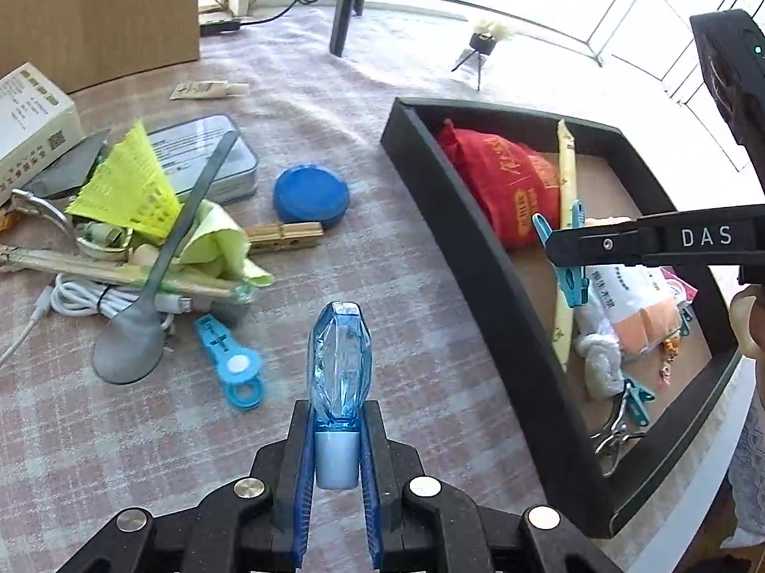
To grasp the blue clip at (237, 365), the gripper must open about 0.020 m.
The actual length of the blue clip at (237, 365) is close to 0.048 m.
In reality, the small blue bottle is 0.017 m wide.
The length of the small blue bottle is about 0.056 m.
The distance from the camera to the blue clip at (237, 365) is 0.169 m.
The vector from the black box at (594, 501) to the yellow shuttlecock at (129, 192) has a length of 0.293 m.
